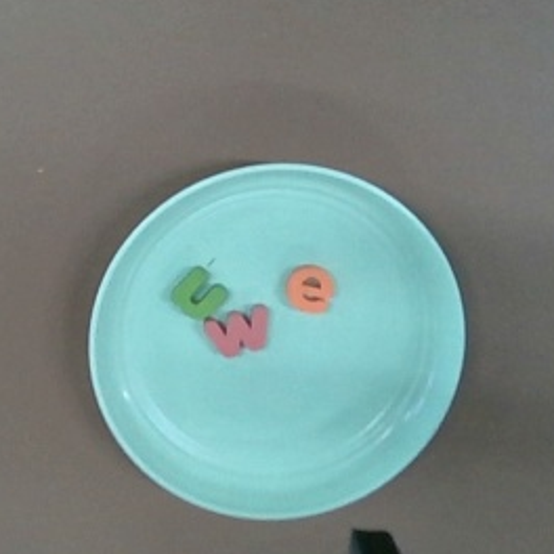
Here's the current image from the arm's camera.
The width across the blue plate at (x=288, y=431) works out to 0.197m.
